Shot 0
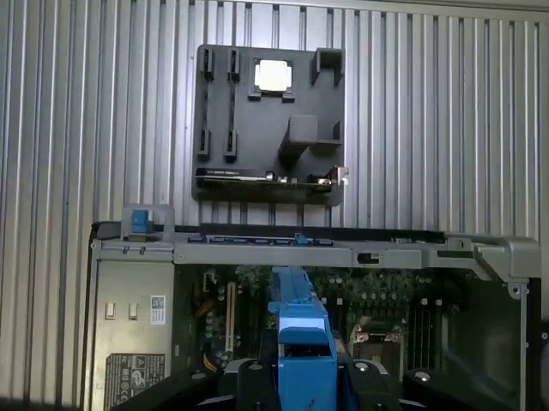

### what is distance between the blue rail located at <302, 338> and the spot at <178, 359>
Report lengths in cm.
25.6

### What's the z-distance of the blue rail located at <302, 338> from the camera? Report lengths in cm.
10.9

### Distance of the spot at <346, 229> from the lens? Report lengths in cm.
45.9

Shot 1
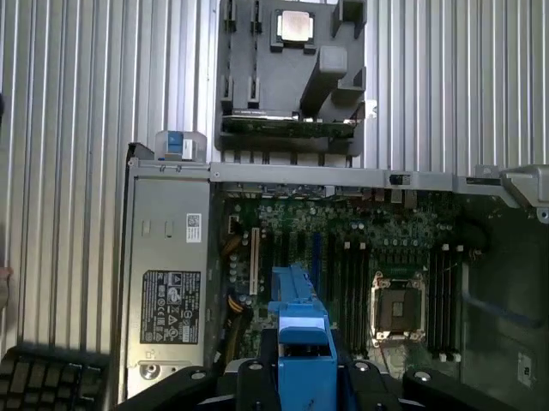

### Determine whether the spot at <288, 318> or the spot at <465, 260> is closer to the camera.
spot at <288, 318>

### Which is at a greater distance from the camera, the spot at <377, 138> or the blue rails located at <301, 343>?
spot at <377, 138>

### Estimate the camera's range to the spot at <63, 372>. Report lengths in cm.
41.4

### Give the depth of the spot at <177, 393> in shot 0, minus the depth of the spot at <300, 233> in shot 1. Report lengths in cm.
-36.3

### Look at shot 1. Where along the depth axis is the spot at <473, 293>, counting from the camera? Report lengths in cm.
44.9

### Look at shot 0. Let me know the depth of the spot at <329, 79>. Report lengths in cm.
47.4

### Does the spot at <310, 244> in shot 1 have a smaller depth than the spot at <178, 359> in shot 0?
No.

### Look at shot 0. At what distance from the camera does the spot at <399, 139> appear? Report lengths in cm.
48.5

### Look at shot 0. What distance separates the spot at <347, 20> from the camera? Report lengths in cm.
48.8

